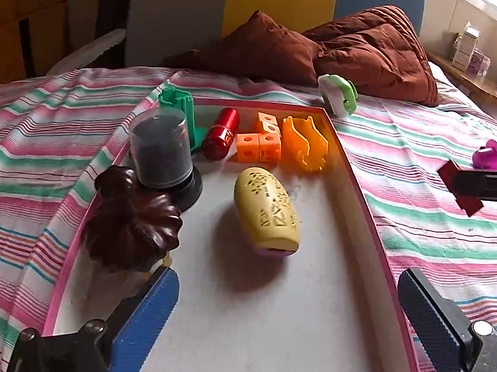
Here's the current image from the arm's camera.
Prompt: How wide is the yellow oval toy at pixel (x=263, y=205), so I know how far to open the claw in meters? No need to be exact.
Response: 0.04 m or so.

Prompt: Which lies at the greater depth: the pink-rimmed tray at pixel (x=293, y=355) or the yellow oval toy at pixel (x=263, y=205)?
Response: That would be the yellow oval toy.

